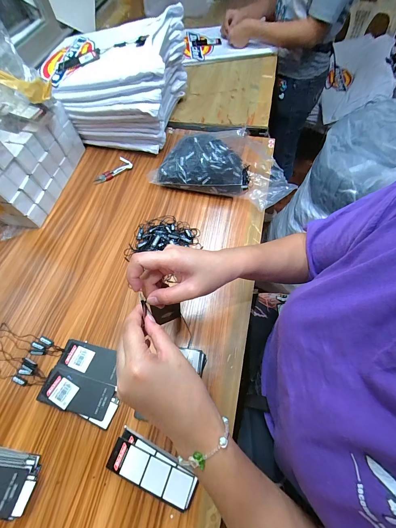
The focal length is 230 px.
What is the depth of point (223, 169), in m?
0.504
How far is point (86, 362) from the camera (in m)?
0.396
